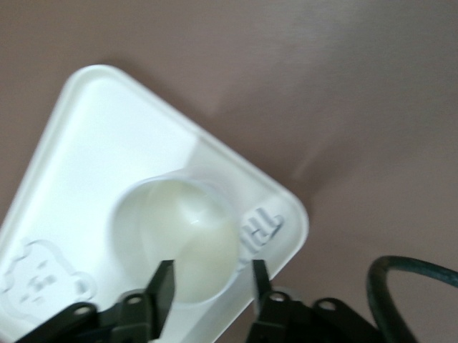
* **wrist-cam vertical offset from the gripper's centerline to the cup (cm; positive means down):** -2.0
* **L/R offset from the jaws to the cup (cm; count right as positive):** -3.0
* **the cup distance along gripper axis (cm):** 5.5
